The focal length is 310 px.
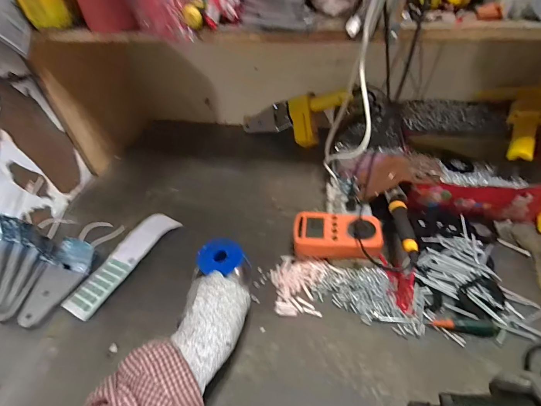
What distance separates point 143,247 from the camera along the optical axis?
52.1 centimetres

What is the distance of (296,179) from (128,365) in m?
0.451

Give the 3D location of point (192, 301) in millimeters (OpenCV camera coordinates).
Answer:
(-90, 115, 357)

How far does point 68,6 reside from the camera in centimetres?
46.2

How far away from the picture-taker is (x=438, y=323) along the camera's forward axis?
1.354ft

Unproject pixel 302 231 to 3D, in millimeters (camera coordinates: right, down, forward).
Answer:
(49, 44, 467)

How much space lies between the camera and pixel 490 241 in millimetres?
495

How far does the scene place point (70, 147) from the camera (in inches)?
25.51

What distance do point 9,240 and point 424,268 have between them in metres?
0.633

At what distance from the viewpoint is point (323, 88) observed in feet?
2.726

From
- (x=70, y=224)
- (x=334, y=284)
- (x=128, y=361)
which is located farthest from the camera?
(x=70, y=224)

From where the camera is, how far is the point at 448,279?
17.81 inches

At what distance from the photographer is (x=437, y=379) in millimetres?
374

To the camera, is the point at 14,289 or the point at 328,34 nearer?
the point at 328,34

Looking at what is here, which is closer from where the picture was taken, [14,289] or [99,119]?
[14,289]

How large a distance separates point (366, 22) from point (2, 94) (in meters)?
0.581

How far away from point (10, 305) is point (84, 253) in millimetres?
117

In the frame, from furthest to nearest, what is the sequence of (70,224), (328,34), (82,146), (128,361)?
(82,146), (70,224), (328,34), (128,361)

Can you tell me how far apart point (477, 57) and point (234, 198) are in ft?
1.837

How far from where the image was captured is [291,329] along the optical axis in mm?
425

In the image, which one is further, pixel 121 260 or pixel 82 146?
pixel 82 146

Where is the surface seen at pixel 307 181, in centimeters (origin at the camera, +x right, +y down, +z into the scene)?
(7.6, -4.4, 63.6)

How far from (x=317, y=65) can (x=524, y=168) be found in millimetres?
512
